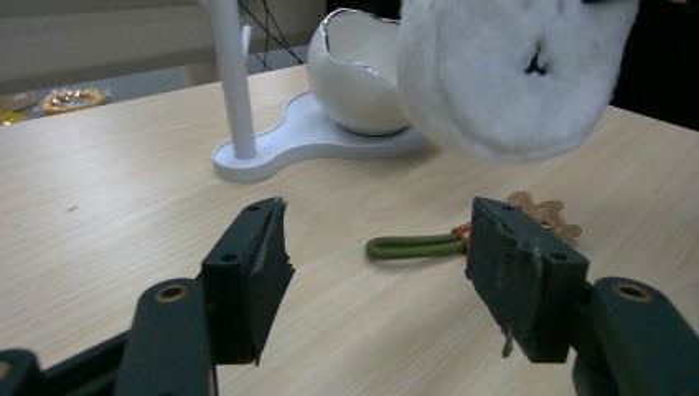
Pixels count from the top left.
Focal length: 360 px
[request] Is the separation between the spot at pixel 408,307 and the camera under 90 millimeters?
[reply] nope
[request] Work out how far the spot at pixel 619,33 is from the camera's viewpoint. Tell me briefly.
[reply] Close to 179 millimeters.
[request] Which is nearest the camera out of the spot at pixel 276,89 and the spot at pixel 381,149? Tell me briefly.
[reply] I'd say the spot at pixel 381,149.
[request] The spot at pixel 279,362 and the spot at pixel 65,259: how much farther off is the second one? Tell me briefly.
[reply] The spot at pixel 65,259 is farther by 47 millimeters.
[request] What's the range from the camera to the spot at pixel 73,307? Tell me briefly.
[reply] About 203 millimeters from the camera.
